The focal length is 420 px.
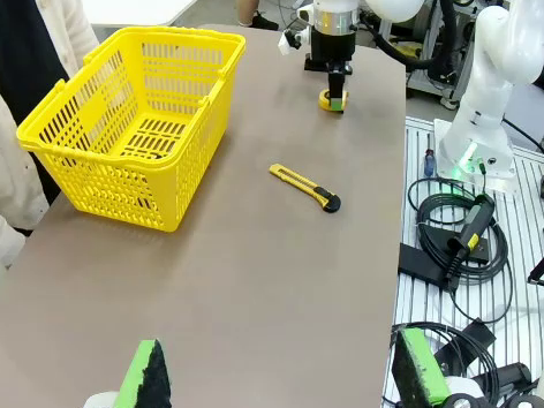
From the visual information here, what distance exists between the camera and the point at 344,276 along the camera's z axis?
0.613 meters

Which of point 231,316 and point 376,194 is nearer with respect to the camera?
point 231,316

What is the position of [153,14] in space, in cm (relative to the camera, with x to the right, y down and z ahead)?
(-37.9, -61.6, 122.0)

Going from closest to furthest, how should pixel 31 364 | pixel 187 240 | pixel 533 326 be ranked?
pixel 31 364 < pixel 187 240 < pixel 533 326

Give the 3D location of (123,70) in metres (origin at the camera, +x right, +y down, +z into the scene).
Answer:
(-0.282, -0.256, 0.738)

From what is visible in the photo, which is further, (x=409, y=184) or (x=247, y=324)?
(x=409, y=184)

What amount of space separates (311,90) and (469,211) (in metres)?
0.448

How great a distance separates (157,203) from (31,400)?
13.00 inches

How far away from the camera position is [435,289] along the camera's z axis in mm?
766

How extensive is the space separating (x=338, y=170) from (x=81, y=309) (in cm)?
50.0

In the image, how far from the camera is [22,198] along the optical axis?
0.675 metres

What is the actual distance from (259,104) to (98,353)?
0.597 m

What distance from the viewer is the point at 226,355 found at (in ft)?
1.718

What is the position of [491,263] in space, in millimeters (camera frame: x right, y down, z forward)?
(470, 124, 802)

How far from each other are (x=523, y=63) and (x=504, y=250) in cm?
40.1

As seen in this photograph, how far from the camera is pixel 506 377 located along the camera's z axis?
0.607 m

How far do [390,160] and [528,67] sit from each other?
341 mm

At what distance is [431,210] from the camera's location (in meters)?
0.895

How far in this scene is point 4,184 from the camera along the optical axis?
2.074 feet

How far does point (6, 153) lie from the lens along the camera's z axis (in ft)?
1.987

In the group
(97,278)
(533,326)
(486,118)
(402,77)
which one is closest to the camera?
(97,278)

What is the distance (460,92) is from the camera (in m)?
2.391
